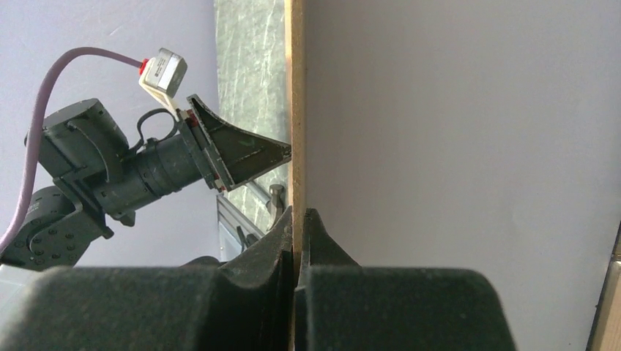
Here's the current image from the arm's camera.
Operator: nearer the camera? the point at (258,30) or the point at (144,40)
1. the point at (144,40)
2. the point at (258,30)
Robot: 2
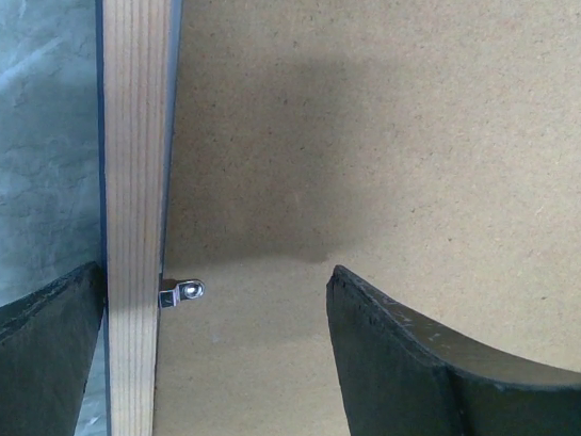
Operator: nearer the camera? the point at (430,219) or the point at (30,199)
1. the point at (430,219)
2. the point at (30,199)
Robot: 2
